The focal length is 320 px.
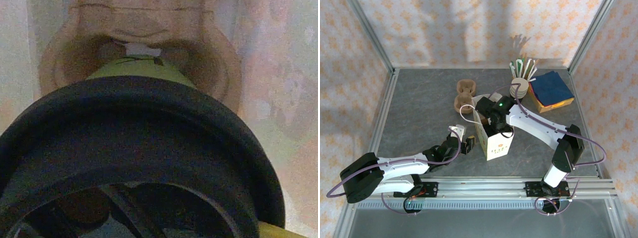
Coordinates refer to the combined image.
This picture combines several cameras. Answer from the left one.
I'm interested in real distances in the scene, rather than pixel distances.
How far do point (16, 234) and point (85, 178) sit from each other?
2.3 cm

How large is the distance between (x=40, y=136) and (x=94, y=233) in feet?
0.092

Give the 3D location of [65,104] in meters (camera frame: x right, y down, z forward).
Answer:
(-0.023, -0.004, 0.077)

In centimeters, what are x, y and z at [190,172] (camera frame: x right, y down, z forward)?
(0.6, 1.1, 6.8)

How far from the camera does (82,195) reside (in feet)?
0.241

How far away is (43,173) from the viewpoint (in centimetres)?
6.9

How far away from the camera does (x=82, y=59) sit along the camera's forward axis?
0.165 metres

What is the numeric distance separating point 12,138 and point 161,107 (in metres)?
0.039

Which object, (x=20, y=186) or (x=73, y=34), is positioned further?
(x=73, y=34)

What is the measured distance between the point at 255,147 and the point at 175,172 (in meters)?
0.030

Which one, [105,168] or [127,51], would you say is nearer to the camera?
[105,168]

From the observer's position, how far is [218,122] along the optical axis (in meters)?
0.082

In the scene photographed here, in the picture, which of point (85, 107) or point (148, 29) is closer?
point (85, 107)

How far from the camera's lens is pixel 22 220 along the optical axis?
68 millimetres

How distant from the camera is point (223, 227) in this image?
0.075 m

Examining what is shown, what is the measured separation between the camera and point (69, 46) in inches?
6.22

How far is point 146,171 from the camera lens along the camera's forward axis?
0.065 metres
